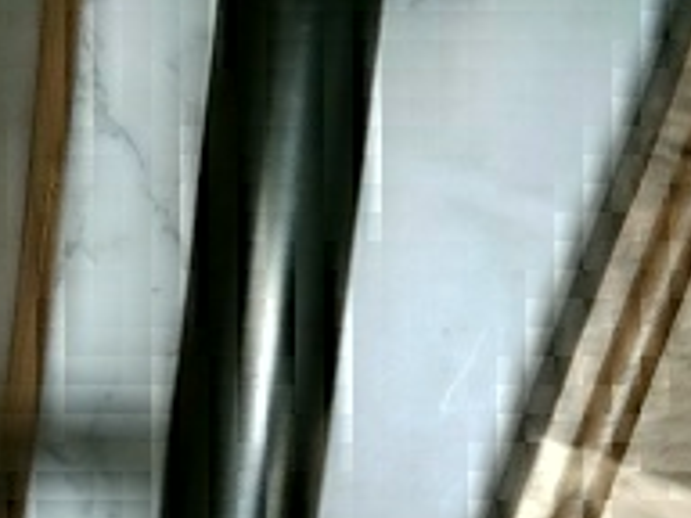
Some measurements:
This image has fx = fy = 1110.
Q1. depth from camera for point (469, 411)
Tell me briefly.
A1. Estimated at 22.4 cm.

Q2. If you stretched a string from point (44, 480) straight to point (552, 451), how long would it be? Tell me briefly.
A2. approx 10.0 cm

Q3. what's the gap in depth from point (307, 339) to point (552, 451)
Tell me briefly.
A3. That's about 7.2 cm.

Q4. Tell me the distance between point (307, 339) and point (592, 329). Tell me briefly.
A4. I'd say 8.6 cm.

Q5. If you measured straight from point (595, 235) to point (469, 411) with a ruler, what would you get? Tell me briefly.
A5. roughly 4.3 cm

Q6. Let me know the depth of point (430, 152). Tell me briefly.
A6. The depth is 21.9 cm.

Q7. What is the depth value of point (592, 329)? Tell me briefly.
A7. I'd estimate 20.8 cm.

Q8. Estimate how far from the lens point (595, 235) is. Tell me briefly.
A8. The camera is 21.8 cm from point (595, 235).

